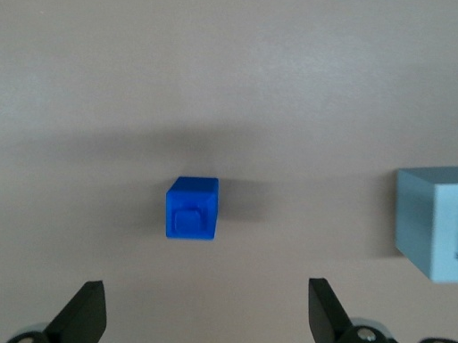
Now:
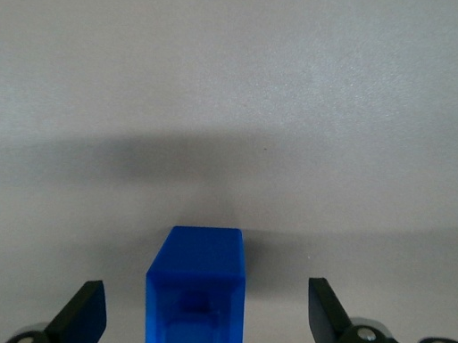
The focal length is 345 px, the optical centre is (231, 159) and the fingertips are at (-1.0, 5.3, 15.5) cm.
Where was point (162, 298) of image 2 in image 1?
[174, 203]
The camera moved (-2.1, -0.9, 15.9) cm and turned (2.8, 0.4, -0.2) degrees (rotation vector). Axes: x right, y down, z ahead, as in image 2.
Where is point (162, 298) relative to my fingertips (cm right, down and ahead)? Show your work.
Match in image 1: (174, 203)
Lens distortion: small
Without the rotation = (174, 203) rotated by (-2.8, -0.4, 0.2) degrees = (171, 220)
Disparity in y = 220 - 298 = -78 px
Pixels from centre = 220 - 159 = 61 px
Depth = (focal length * move down - pixels from centre * move ahead) / disparity = (345 * (-0.9) - 61 * 15.9) / (-78) = (-310.5 - 969.9) / (-78) = -1280.4 / (-78) = 16.4 cm
Right of the camera = (x - centre x) * depth / focal length = (162 - 231) * 16.4 / 345 = -3.3 cm
Down from the camera = (y - centre y) * depth / focal length = (298 - 159) * 16.4 / 345 = 6.6 cm
Offset = (right, down, depth) - fingertips = (-3.3, 6.6, 16.4) - (-1.0, 5.3, 15.5) = (-2.3, 1.3, 0.9) cm
Between the fingers? maybe
